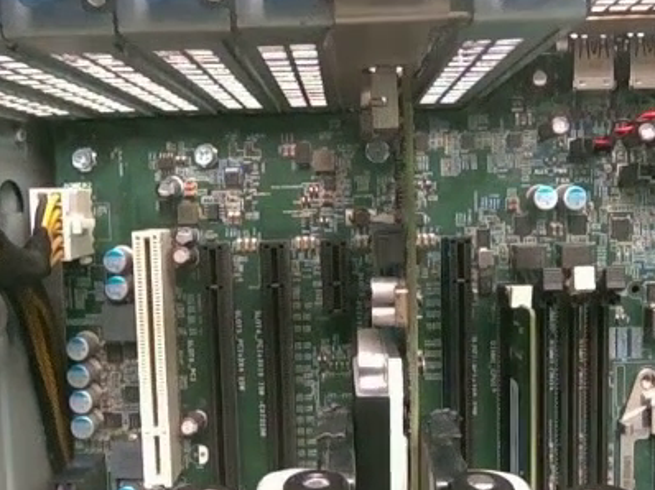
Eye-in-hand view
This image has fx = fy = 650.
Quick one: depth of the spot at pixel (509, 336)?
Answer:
Estimated at 21.1 cm.
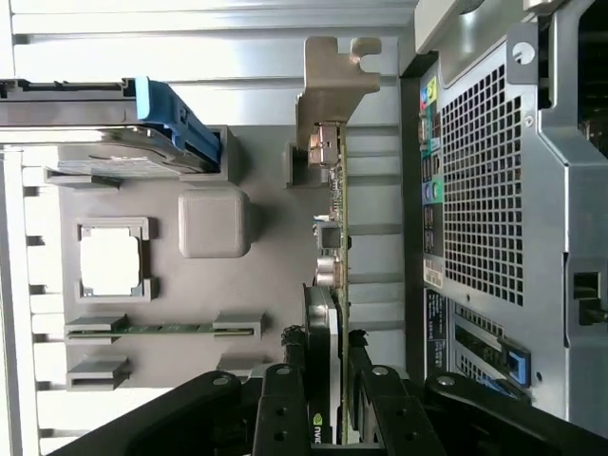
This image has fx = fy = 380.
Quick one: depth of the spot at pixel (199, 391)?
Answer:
Estimated at 9.3 cm.
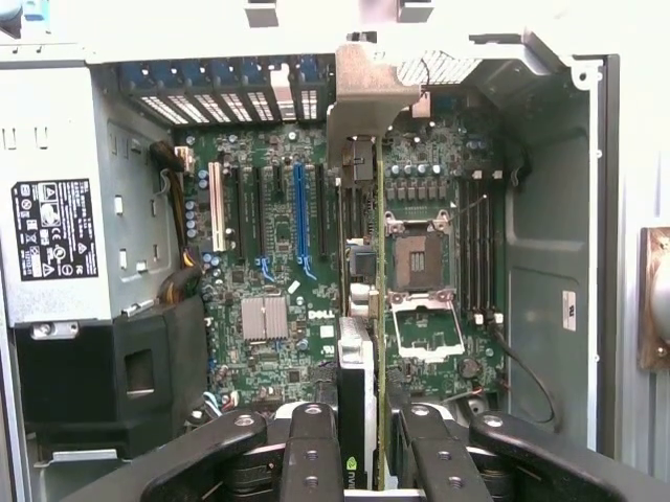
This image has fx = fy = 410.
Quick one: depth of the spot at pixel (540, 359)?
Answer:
Estimated at 36.5 cm.
